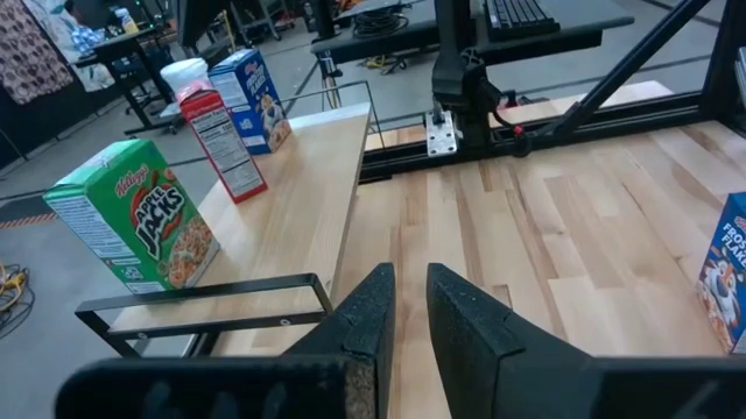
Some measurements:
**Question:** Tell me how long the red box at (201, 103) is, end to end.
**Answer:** ~0.133 meters

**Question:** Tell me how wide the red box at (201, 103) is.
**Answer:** ~0.037 meters

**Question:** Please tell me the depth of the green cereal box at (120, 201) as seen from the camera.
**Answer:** ~0.271 meters

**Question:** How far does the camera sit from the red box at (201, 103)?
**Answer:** ~0.369 meters

